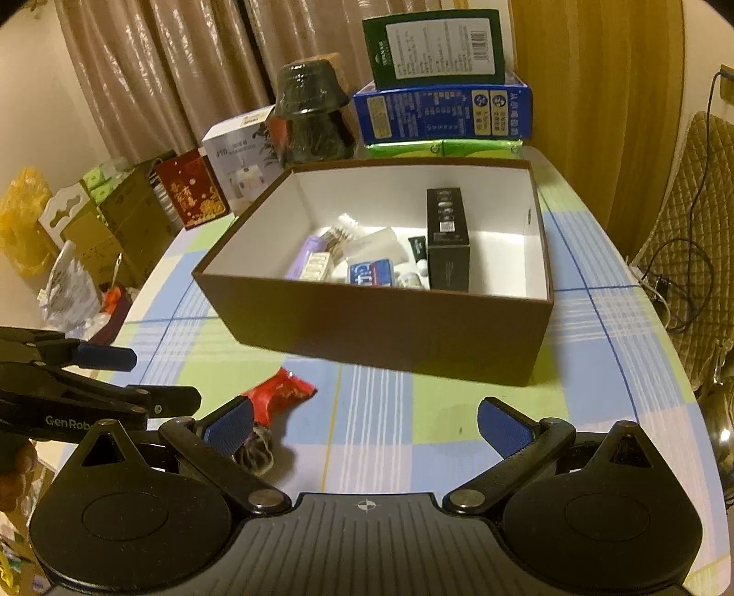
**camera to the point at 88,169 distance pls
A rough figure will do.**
1.37 m

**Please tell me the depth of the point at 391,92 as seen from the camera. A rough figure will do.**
0.44 m

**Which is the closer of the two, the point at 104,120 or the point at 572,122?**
the point at 572,122

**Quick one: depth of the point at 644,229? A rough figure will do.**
0.76 m

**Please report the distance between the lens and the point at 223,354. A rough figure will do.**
0.40 m

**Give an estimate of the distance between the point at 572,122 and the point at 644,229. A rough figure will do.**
0.45 m

